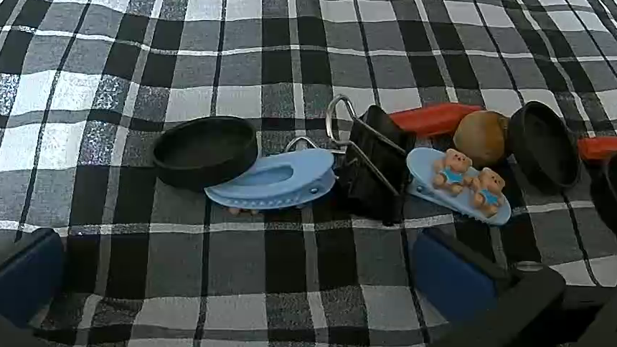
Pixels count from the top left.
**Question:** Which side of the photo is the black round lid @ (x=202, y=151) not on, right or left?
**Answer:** right

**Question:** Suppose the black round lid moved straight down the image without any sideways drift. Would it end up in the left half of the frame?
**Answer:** yes

